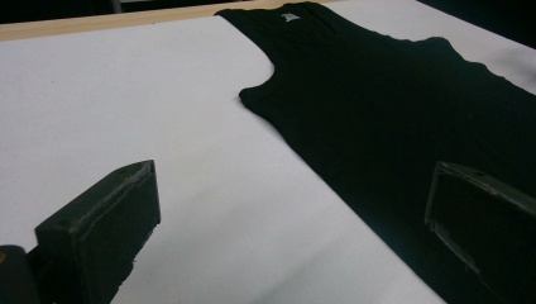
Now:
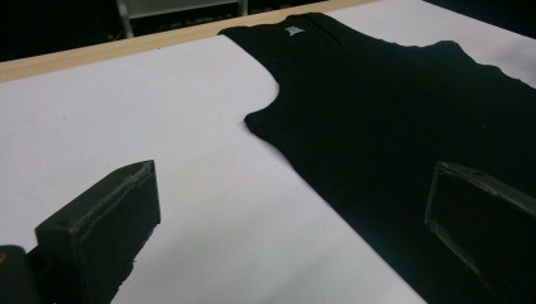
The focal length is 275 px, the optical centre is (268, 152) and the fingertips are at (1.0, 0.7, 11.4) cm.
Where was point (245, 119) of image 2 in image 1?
[240, 95]
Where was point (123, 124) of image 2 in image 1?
[114, 93]
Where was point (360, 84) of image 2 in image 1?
[354, 70]
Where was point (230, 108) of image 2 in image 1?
[225, 83]
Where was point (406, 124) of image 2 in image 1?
[398, 110]
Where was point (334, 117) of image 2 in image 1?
[328, 98]
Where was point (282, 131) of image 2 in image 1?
[276, 107]
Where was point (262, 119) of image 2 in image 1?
[257, 95]
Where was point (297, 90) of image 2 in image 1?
[292, 71]
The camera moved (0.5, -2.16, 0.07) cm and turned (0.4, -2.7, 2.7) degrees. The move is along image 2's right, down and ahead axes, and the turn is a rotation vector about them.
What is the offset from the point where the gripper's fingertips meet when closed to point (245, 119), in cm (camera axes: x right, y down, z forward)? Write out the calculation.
In image 1: (240, 95)
Lens distortion: small
With the camera's turn undone = (240, 95) rotated by (-0.4, 2.7, -2.7) degrees = (250, 98)
Disparity in y = 98 − 119 = -21 px
Pixels from centre = 98 − 152 = -54 px
Depth = (focal length × move down − pixels from centre × move ahead) ÷ disparity = (275 × (-2.16) − (-54) × 0.07) ÷ (-21) = (-594 − (-3.78)) ÷ (-21) = -590.22 ÷ (-21) = 28.1 cm
Right of the camera = (x − centre x) × depth ÷ focal length = (245 − 268) × 28.1 ÷ 275 = -2.4 cm
Down from the camera = (y − centre y) × depth ÷ focal length = (119 − 152) × 28.1 ÷ 275 = -3.4 cm
From the fingertips = (right, down, depth) − fingertips = (-2.4, -3.4, 28.1) − (1.0, 0.7, 11.4) = (-3.4, -4.1, 16.7) cm
If I closed now, would that point be between the fingertips? no
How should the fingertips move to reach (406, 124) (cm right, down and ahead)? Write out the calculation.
In image 1: (398, 110)
Lens distortion: small
With the camera's turn undone = (398, 110) rotated by (-0.4, 2.7, -2.7) degrees = (412, 104)
Disparity in y = 104 − 124 = -20 px
Pixels from centre = 104 − 152 = -48 px
Depth = (focal length × move down − pixels from centre × move ahead) ÷ disparity = (275 × (-2.16) − (-48) × 0.07) ÷ (-20) = (-594 − (-3.36)) ÷ (-20) = -590.64 ÷ (-20) = 29.5 cm
Right of the camera = (x − centre x) × depth ÷ focal length = (406 − 268) × 29.5 ÷ 275 = 14.8 cm
Down from the camera = (y − centre y) × depth ÷ focal length = (124 − 152) × 29.5 ÷ 275 = -3.0 cm
From the fingertips = (right, down, depth) − fingertips = (14.8, -3.0, 29.5) − (1.0, 0.7, 11.4) = (13.8, -3.7, 18.1) cm
If I closed now, would that point be between the fingertips? no
